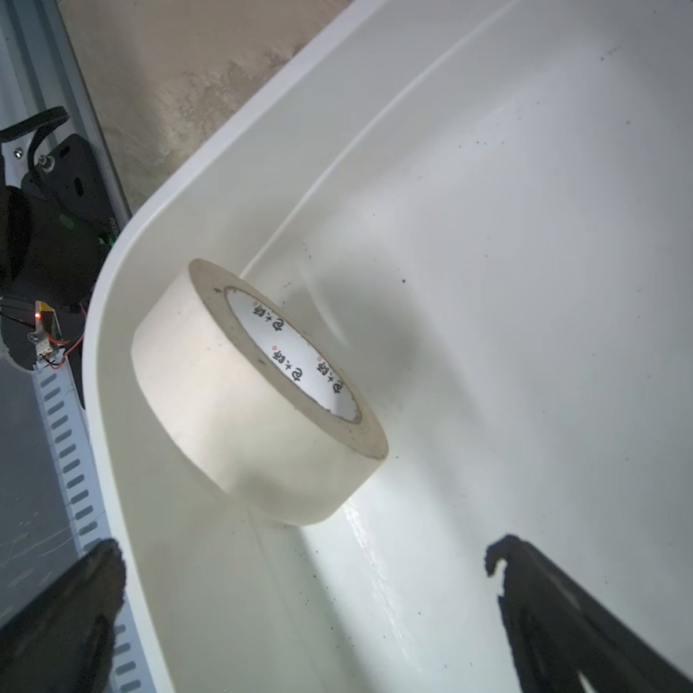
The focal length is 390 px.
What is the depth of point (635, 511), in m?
0.177
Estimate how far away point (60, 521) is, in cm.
29.5
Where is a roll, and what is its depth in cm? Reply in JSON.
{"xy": [256, 404], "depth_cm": 12.5}
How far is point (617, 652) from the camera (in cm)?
6.2
